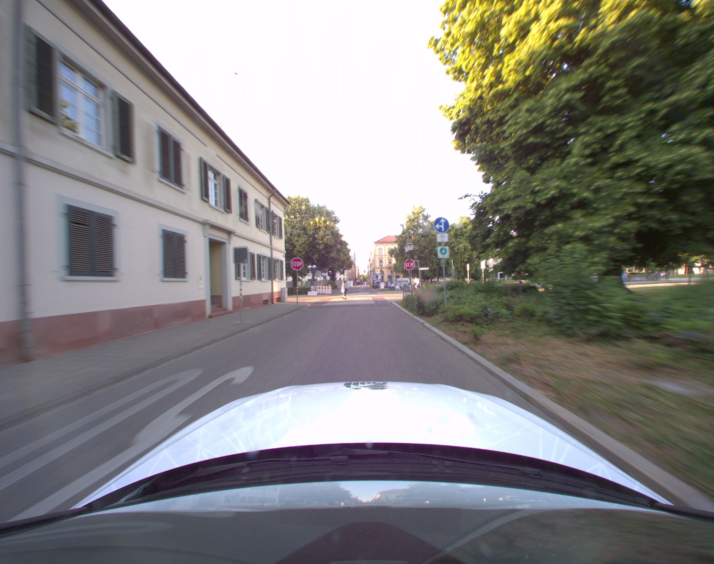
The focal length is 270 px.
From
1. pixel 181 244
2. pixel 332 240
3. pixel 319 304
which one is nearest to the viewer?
pixel 181 244

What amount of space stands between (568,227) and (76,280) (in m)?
13.1

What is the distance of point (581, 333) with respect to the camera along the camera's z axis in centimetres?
514

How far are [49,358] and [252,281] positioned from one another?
10.6 meters

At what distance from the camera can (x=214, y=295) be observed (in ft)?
43.2

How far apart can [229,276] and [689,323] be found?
1483cm

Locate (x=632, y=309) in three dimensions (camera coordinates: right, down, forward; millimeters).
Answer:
(5364, 565, 5306)

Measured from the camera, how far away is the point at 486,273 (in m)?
10.8

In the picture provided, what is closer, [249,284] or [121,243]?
[121,243]

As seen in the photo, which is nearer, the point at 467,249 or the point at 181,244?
the point at 181,244

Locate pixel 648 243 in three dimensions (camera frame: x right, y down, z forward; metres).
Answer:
(11.86, -1.52, 11.05)

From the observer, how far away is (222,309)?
12882mm

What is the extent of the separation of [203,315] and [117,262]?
13.8 feet

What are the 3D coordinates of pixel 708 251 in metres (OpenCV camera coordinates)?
(10.42, -0.87, 8.03)

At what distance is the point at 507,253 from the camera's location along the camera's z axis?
9.84 m

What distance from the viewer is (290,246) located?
121 feet

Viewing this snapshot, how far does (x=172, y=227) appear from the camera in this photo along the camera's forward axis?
9.51 meters

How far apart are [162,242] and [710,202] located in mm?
17329

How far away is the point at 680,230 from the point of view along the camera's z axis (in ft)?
28.6

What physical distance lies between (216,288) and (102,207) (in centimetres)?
665

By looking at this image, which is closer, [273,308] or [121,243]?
[121,243]

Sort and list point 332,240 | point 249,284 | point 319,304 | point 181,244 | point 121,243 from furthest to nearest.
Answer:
point 332,240 → point 319,304 → point 249,284 → point 181,244 → point 121,243

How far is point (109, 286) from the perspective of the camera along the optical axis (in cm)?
711
